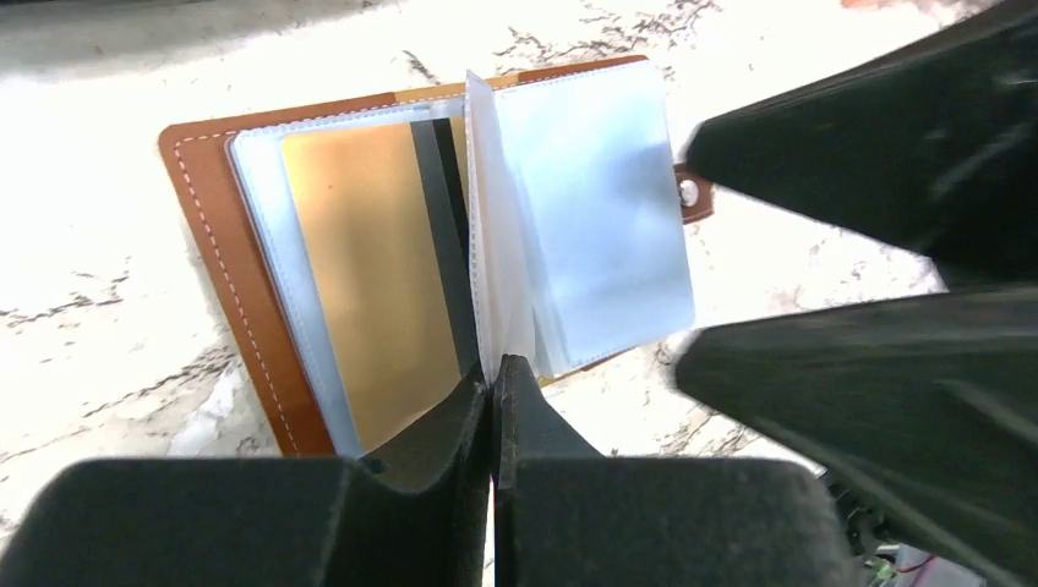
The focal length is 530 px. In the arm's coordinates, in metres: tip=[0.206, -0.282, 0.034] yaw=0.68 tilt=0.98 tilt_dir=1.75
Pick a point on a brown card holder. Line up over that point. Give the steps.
Brown card holder: pixel (192, 141)
Spot straight below the gripper: (498, 366)
Gap right in the picture ≈ -0.070 m
Gap up in the picture ≈ 0.057 m
Picture right, in the arm's axes = (cos(yaw), sin(yaw)) = (cos(0.68), sin(0.68)) = (0.778, 0.629)
Picture up, in the arm's axes = (-sin(yaw), cos(yaw)) = (-0.629, 0.778)
Move = gap right × picture right + gap up × picture up = -0.070 × (0.778, 0.629) + 0.057 × (-0.629, 0.778) = (-0.090, 0.000) m
Target = tip + move = (0.206, -0.282) + (-0.090, 0.000) = (0.116, -0.282) m
Distance to move = √((-0.090)² + 0.000²) = 0.090 m
Lined up before the move (within 0.02 m)? 0.090 ≥ 0.02, so no
